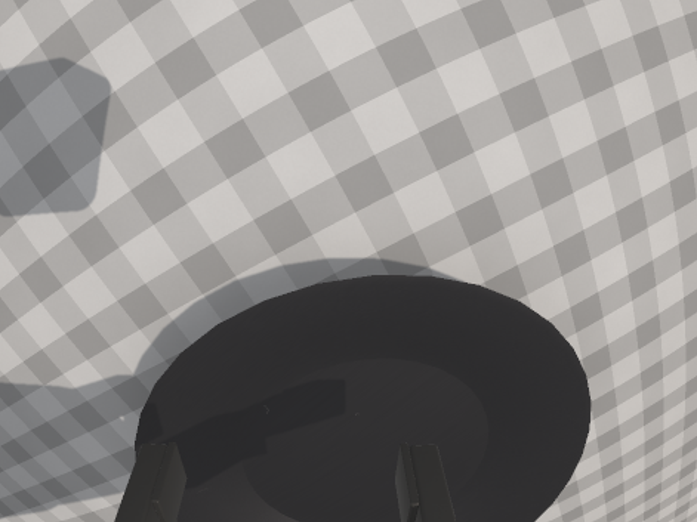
farther from camera: the plate at 339,413 or pixel 381,513?
Answer:
Pixel 381,513.
farther from camera: pixel 370,11 or pixel 388,445?
Answer:
Pixel 388,445.
Give the depth of pixel 622,34 relative to the camera.
Answer:
123 millimeters.
How much is the distance from the plate at 339,413 to pixel 622,34?
Answer:
162 millimeters.
depth of pixel 400,172
Answer:
136 millimeters.
